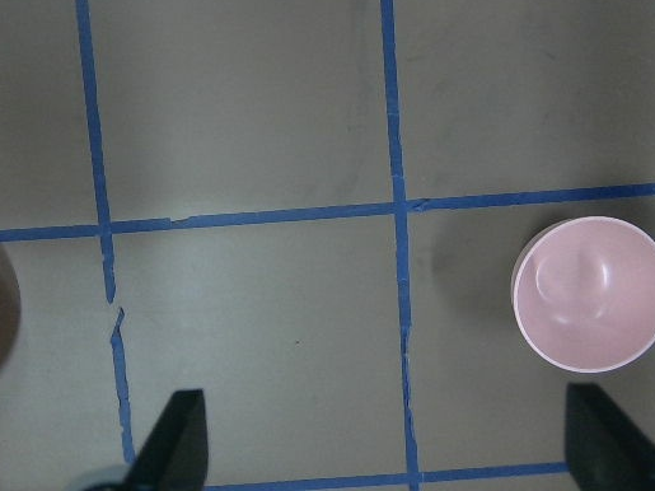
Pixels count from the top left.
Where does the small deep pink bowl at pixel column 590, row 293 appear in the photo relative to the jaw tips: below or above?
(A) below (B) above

(B) above

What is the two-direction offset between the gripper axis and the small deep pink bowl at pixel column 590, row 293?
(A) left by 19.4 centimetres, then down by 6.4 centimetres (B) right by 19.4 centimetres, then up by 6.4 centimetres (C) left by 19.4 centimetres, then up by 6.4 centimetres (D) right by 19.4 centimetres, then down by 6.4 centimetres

(D) right by 19.4 centimetres, then down by 6.4 centimetres

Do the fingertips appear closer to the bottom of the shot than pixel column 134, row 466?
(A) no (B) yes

(A) no

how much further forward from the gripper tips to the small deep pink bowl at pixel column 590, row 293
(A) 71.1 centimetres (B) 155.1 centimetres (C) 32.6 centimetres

(C) 32.6 centimetres

